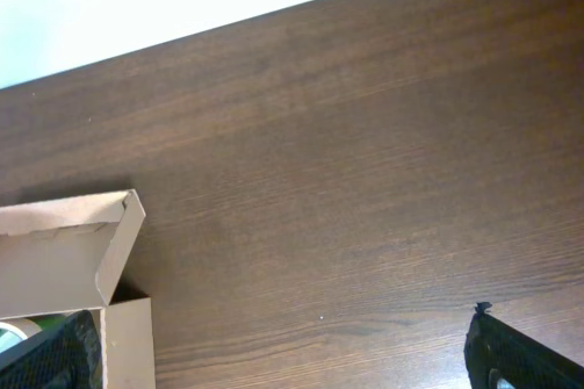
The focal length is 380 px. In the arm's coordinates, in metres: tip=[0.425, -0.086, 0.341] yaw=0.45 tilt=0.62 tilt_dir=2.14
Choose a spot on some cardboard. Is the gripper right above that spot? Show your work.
Cardboard: at (33, 263)
Where the gripper would land: (309, 278)
Error right in the image ≈ -0.315 m
Error up in the image ≈ 0.015 m
Image right, in the arm's axes = (cos(yaw), sin(yaw)) = (cos(0.45), sin(0.45)) = (0.900, 0.435)
Image up, in the arm's axes = (-sin(yaw), cos(yaw)) = (-0.435, 0.900)
Move = error right · image right + error up · image up = -0.315 · (0.900, 0.435) + 0.015 · (-0.435, 0.900) = (-0.290, -0.124) m
Goal = tip + move = (0.425, -0.086) + (-0.290, -0.124) = (0.135, -0.210) m
Length of the move = √((-0.290)² + (-0.124)²) = 0.315 m
Lined up (within 0.02 m)? 0.315 ≥ 0.02, so no
